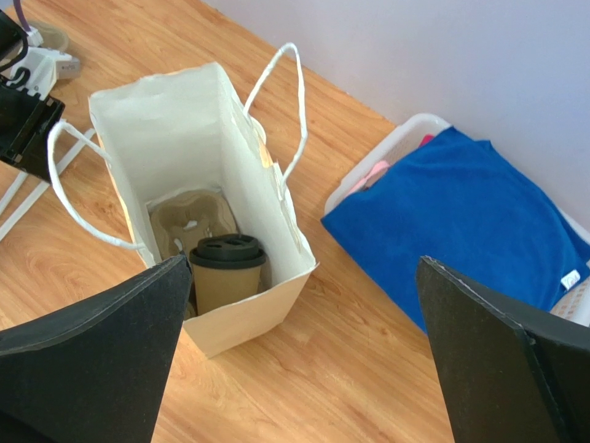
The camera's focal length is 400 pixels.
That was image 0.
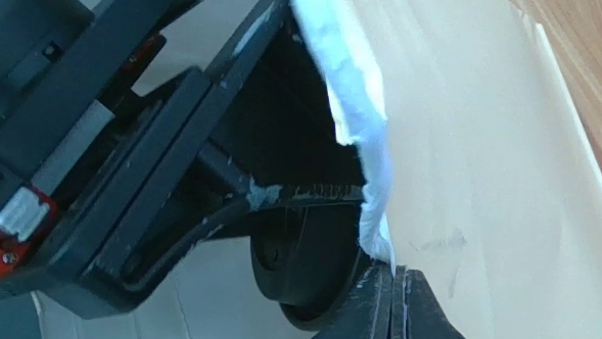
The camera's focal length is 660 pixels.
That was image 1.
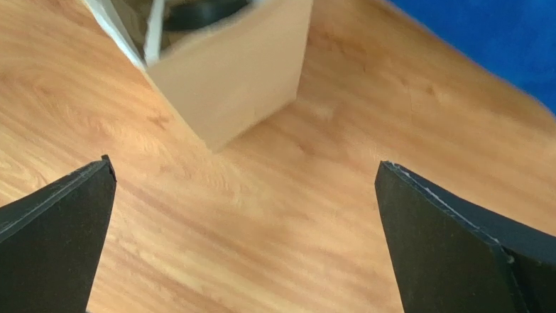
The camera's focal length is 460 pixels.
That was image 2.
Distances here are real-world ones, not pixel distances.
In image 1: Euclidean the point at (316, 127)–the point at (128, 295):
0.073 m.
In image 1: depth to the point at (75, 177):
0.144 m.
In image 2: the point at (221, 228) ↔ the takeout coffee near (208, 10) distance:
0.219 m.
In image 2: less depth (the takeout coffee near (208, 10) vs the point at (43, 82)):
The takeout coffee near (208, 10).
